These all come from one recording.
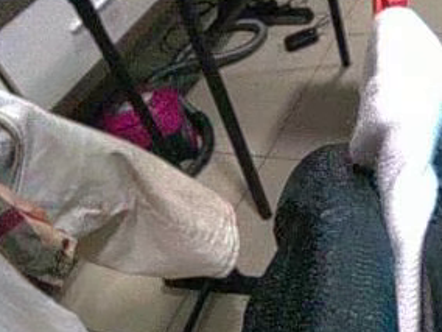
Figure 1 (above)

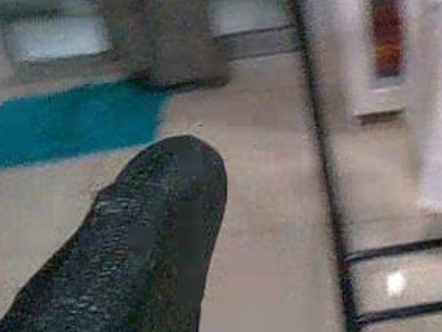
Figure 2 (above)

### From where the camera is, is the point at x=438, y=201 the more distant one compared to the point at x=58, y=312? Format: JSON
{"result": true}

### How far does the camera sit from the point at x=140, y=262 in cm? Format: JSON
{"result_cm": 7.0}

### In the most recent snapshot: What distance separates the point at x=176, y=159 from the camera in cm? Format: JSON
{"result_cm": 8.9}

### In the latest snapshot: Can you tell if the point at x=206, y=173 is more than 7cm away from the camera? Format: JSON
{"result": true}

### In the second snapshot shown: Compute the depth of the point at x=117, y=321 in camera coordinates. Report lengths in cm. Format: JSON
{"result_cm": 6.4}

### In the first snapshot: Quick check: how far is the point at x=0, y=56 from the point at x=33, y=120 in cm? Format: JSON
{"result_cm": 67.1}

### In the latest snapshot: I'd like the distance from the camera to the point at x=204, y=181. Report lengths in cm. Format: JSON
{"result_cm": 9.0}

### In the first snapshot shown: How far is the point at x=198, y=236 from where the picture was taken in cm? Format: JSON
{"result_cm": 83.3}

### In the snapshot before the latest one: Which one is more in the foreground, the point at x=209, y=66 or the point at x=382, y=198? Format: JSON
{"result": "point at x=382, y=198"}

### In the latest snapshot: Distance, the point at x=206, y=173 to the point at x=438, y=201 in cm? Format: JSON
{"result_cm": 83.8}

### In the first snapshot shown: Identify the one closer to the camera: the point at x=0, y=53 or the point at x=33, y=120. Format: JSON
{"result": "point at x=33, y=120"}

